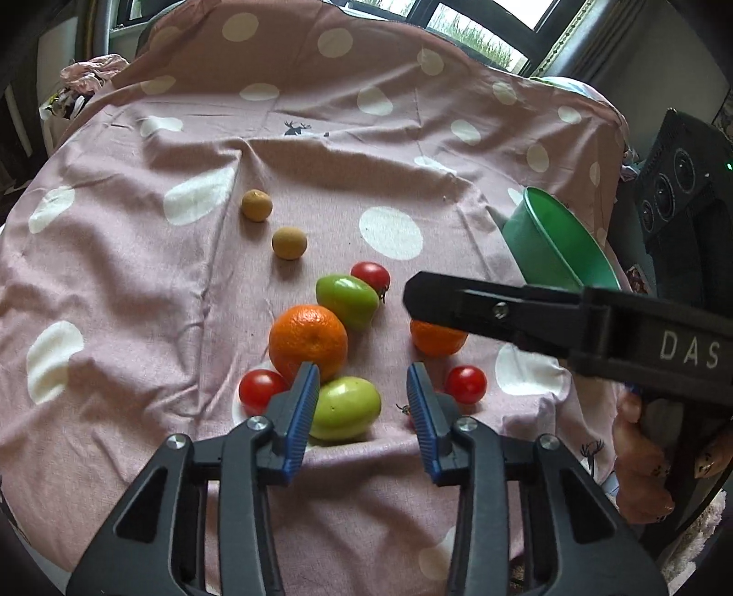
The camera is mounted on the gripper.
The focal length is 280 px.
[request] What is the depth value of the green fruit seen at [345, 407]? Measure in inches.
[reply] 5.3 inches
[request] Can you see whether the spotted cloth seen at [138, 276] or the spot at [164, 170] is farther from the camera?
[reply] the spot at [164, 170]
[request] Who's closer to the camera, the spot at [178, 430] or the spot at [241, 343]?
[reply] the spot at [178, 430]
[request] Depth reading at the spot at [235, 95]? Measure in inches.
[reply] 12.6 inches
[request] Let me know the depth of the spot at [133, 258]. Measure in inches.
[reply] 5.7 inches
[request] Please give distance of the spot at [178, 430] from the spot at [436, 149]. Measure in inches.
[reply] 19.0 inches
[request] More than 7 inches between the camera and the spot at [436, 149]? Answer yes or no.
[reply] yes
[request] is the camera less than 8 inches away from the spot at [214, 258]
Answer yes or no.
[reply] yes
